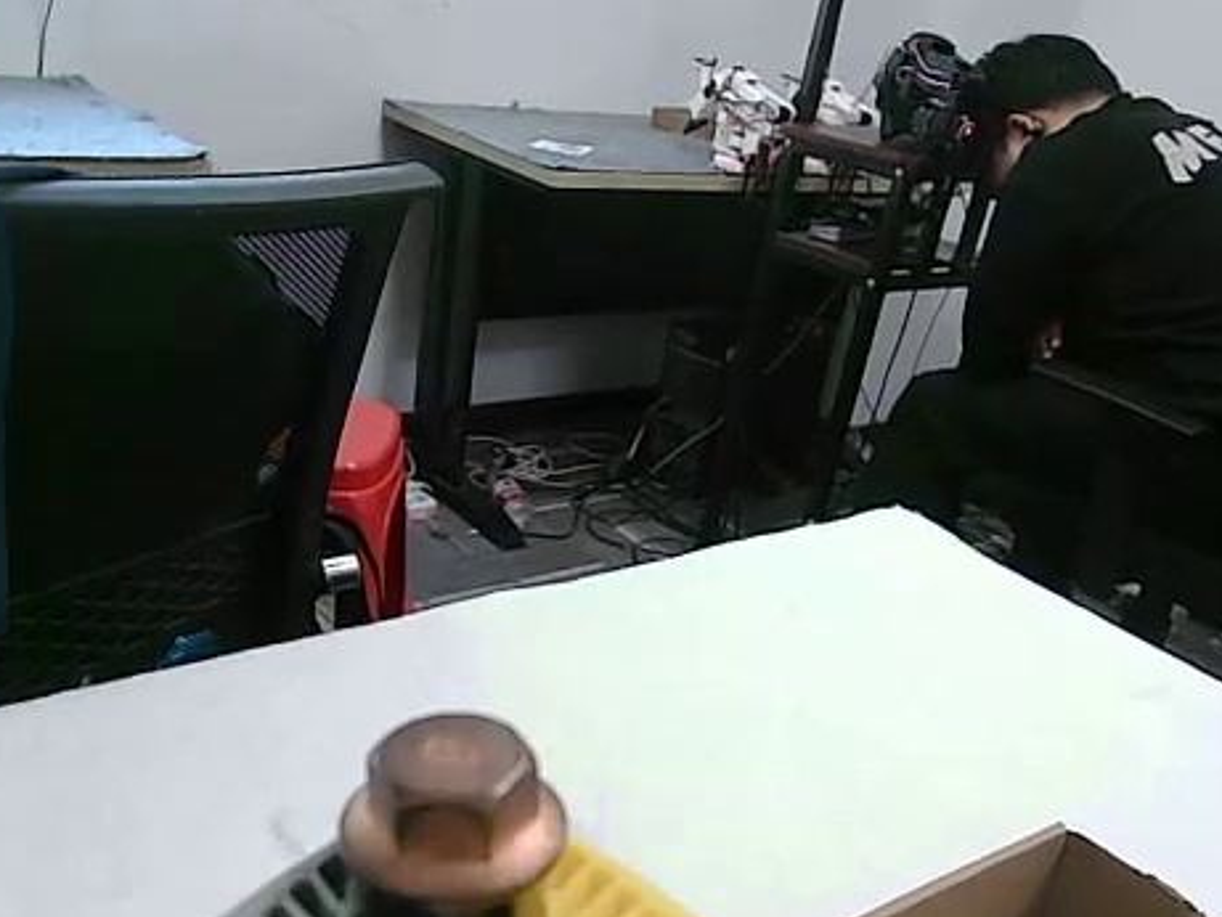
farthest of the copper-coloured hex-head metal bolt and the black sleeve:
black sleeve
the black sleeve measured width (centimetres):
12.3
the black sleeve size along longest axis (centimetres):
24.9
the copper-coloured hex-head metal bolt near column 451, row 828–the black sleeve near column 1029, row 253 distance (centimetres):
172.6
